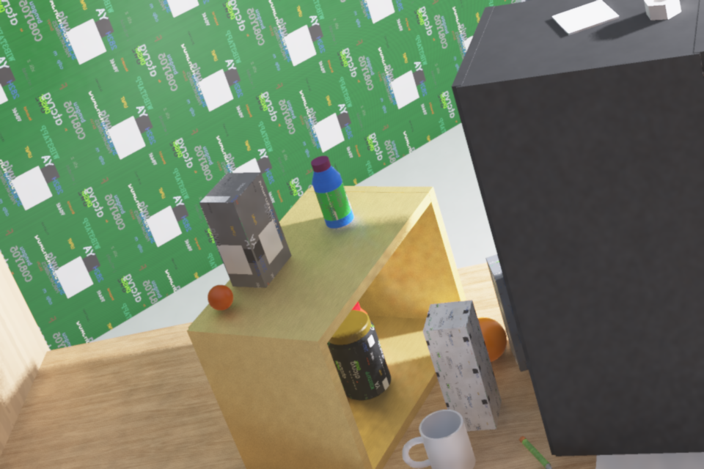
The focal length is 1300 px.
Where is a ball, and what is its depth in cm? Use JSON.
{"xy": [220, 297], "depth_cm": 197.6}
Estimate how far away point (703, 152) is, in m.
1.589
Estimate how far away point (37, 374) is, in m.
2.550
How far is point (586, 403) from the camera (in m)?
1.862
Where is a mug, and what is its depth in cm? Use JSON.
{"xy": [442, 442], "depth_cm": 192.1}
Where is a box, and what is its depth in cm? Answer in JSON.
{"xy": [246, 229], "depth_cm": 197.0}
